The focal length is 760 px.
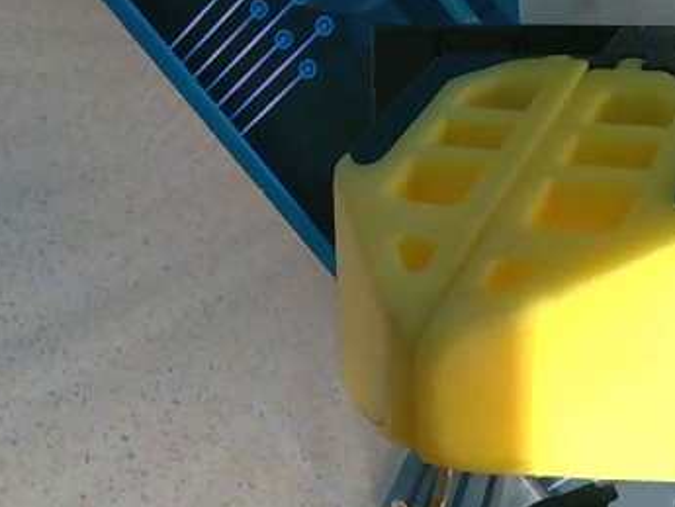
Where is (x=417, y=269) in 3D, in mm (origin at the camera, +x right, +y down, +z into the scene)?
(9, 2, 85)

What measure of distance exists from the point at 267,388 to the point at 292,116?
0.34 meters

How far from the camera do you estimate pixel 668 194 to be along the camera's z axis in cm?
8.3

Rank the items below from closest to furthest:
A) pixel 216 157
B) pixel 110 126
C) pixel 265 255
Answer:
pixel 110 126 → pixel 265 255 → pixel 216 157

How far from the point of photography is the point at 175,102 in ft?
2.33

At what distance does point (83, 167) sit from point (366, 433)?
0.28 meters

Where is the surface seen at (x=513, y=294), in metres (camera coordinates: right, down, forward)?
(0.018, 0.004, 0.075)

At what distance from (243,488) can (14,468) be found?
0.14m

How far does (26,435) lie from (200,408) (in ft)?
0.39

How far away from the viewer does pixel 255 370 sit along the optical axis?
53.4cm

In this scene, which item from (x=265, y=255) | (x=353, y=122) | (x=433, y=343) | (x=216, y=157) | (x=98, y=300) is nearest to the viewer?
(x=433, y=343)

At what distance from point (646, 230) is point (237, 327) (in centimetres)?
48.8

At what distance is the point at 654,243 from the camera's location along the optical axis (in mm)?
76

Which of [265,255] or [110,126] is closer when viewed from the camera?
[110,126]

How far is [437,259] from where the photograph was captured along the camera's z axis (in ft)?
0.27

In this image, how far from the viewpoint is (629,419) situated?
8.0 centimetres

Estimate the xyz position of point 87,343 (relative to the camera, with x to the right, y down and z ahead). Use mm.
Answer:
(-138, 50, 432)

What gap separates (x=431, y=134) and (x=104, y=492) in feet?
1.07

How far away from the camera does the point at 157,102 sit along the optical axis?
2.242ft

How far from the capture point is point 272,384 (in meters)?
0.54

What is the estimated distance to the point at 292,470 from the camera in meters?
0.49

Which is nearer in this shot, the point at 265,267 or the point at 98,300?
the point at 98,300

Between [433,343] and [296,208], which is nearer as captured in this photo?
[433,343]
